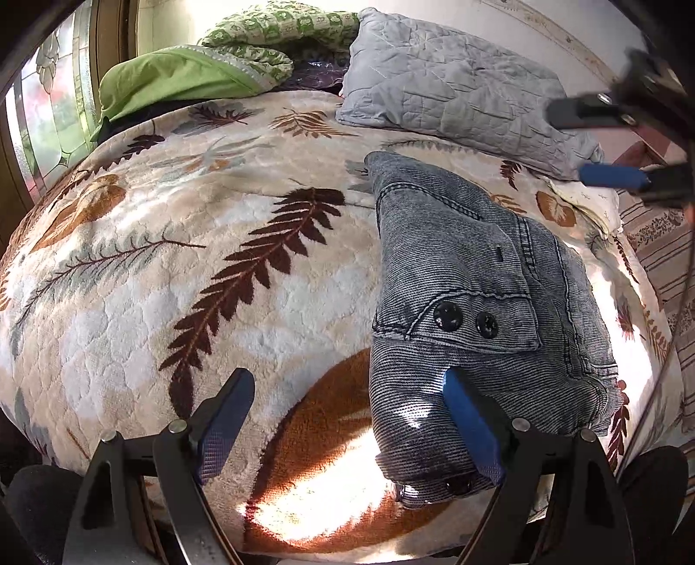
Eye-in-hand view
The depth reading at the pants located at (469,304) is 0.120 metres.
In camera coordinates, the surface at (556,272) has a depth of 0.166 metres.
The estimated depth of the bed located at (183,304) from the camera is 0.147 metres.
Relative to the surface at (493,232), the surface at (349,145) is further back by 0.180 metres.
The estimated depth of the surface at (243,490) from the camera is 0.101 metres.
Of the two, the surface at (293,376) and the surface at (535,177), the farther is the surface at (535,177).
